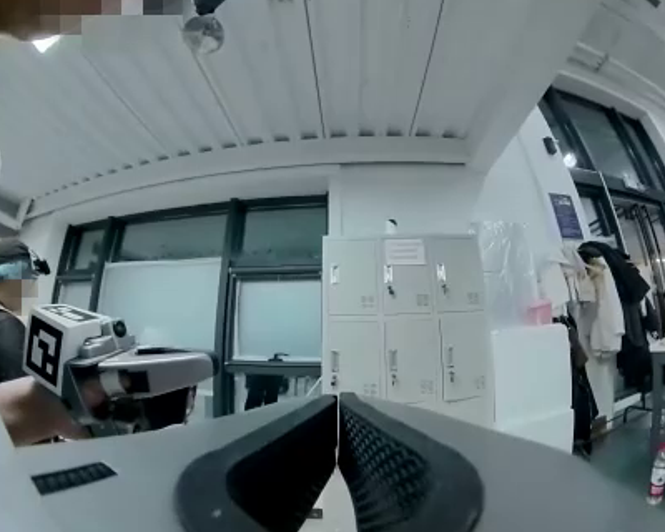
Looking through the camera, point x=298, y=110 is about 1.681 m away.
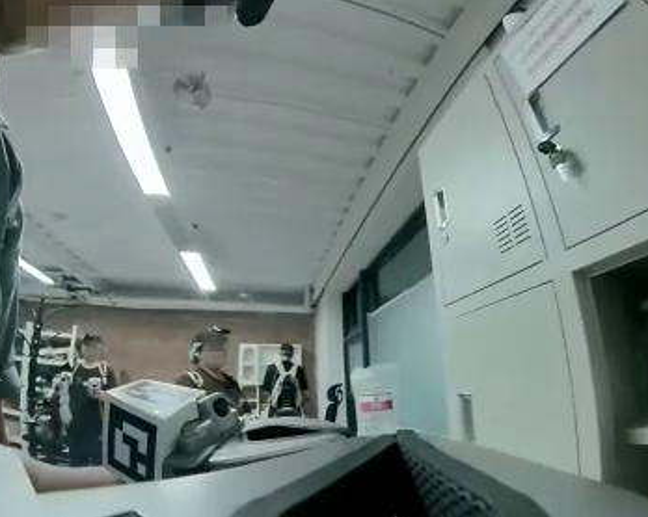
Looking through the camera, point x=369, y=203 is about 2.362 m away.
